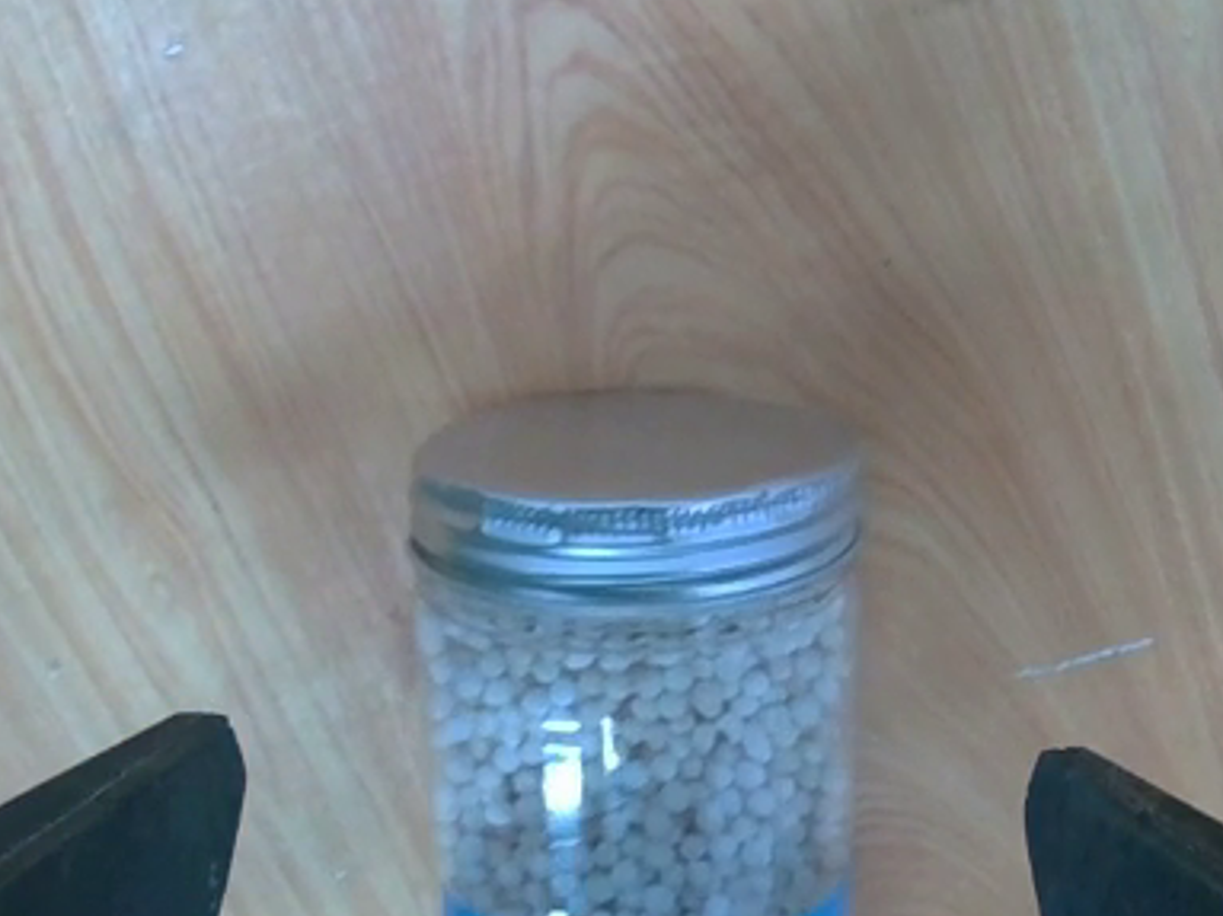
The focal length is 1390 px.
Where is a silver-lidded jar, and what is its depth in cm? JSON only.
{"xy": [630, 515], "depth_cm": 15.2}
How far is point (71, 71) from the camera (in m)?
0.187
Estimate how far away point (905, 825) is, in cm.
23.3
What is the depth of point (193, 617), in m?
0.216
